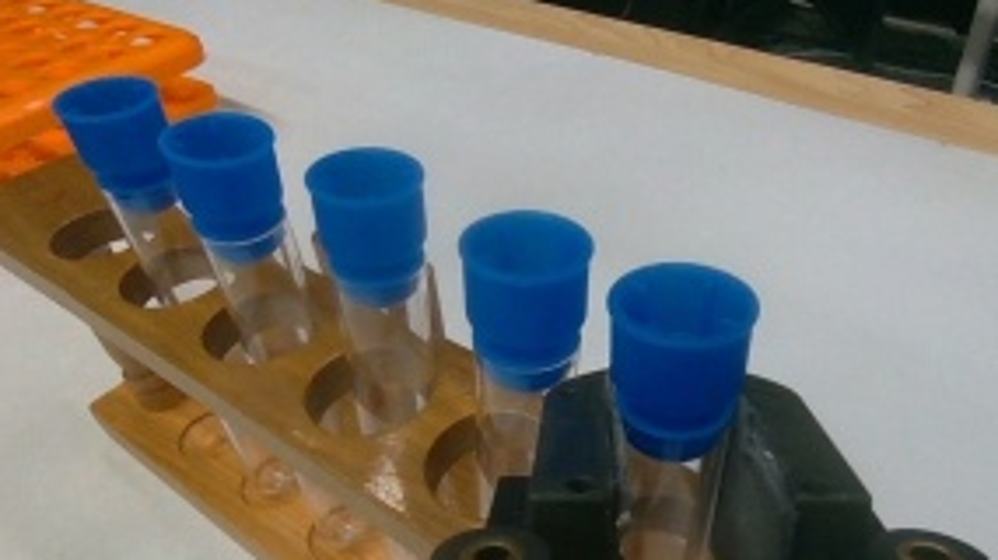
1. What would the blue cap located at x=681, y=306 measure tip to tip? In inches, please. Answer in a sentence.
Along its longest axis, the blue cap located at x=681, y=306 measures 0.8 inches.
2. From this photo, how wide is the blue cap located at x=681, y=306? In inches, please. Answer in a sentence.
The real width of the blue cap located at x=681, y=306 is roughly 0.5 inches.
